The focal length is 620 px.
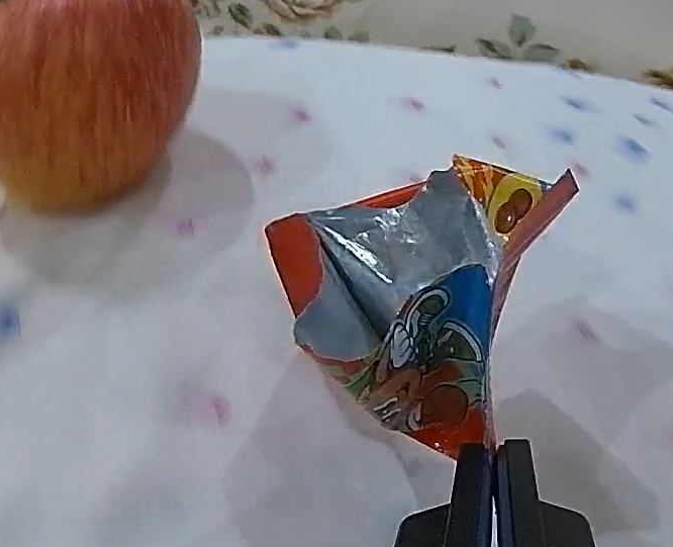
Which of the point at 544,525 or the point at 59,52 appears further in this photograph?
the point at 59,52

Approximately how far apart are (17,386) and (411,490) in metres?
0.111

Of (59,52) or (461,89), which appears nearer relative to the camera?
(59,52)

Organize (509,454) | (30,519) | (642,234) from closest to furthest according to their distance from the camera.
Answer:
(509,454) < (30,519) < (642,234)

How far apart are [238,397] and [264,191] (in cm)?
8.7

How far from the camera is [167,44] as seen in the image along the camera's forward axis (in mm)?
187

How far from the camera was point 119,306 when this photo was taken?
179 mm

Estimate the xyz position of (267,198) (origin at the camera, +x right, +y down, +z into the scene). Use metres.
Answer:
(-0.025, -0.026, 0.217)

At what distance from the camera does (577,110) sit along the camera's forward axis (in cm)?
27.1

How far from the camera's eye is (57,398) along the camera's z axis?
0.507 ft

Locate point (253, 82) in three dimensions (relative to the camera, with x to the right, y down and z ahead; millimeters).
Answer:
(-41, -88, 280)

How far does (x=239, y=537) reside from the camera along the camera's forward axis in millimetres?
130

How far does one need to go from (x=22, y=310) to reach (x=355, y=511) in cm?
11.8

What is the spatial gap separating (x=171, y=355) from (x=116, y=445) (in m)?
0.031

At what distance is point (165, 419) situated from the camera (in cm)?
15.2

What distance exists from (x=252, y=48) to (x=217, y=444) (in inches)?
8.80

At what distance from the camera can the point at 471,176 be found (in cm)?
12.5

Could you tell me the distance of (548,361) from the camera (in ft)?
0.547

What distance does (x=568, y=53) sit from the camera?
2.531 feet

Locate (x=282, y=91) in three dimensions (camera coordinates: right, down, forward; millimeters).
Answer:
(-27, -81, 272)

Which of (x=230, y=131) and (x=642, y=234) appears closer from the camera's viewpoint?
(x=642, y=234)

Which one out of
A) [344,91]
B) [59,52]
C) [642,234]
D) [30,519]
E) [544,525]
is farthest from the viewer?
[344,91]

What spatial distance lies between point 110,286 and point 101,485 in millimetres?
66
